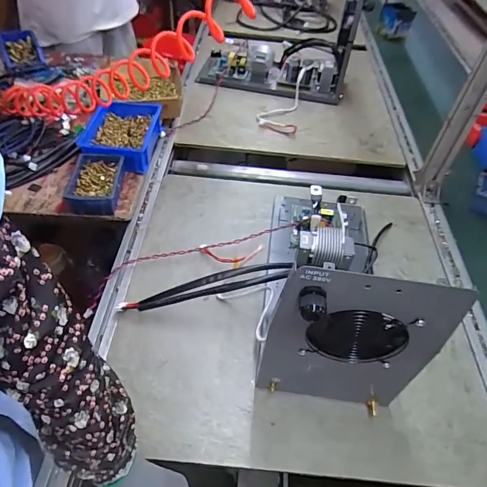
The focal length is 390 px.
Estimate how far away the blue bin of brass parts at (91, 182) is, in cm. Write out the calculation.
Opposite edges: (94, 154), (94, 215)
Actual size ≈ 12.7 cm
Size in pixels = 215 − 154 = 61 px
Distance from the camera = focal length × actual size ÷ size in pixels = 390 × 12.7 ÷ 61 = 81.2 cm
